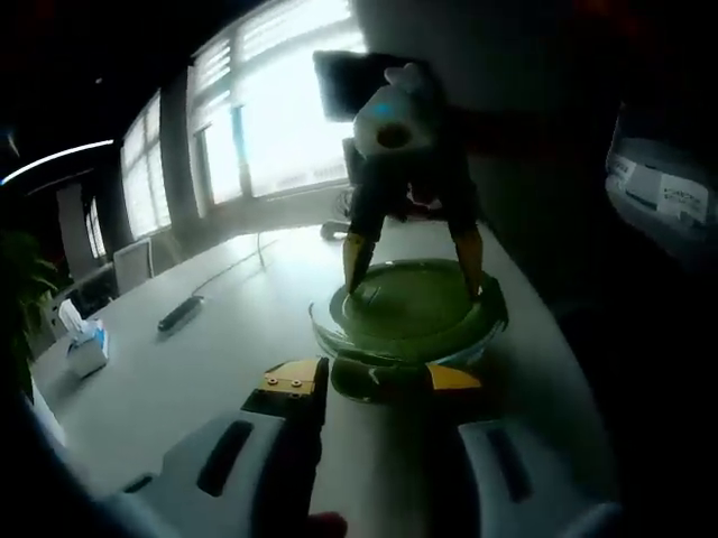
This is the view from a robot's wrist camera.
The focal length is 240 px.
> quick q: point [209, 228] under 1m from the cam?
No
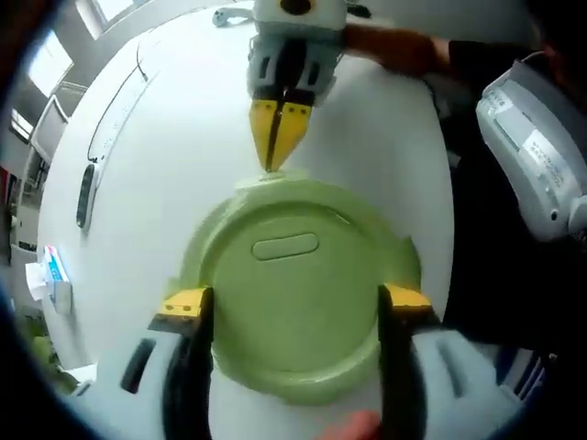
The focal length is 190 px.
> quick q: point [309, 104] under 0.075m from the cam?
No
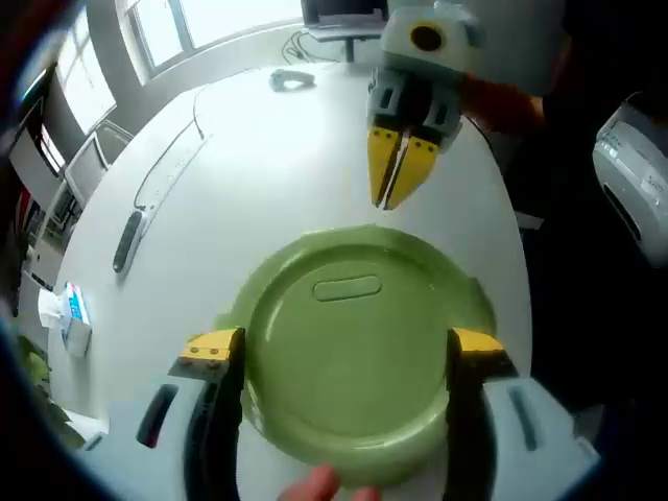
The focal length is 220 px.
> quick q: point [415, 145] under 0.23m from the cam?
Yes
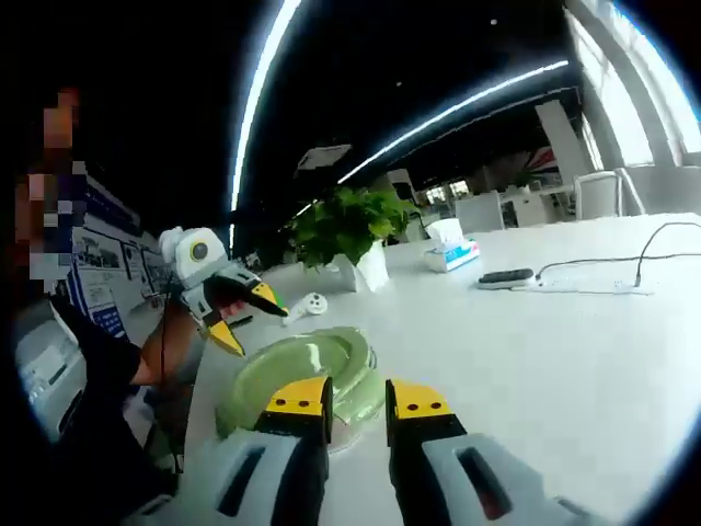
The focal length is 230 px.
> quick q: point [477, 218] under 3m from the cam?
Yes
